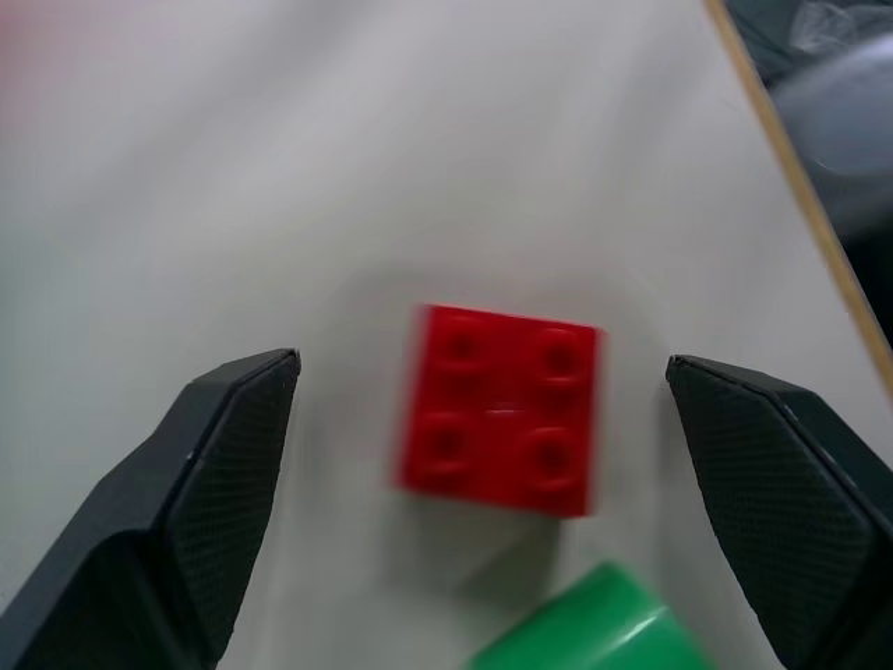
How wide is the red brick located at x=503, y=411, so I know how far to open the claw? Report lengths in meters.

It measures about 0.031 m.

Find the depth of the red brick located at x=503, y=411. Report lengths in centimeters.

It's 9.2 cm away.

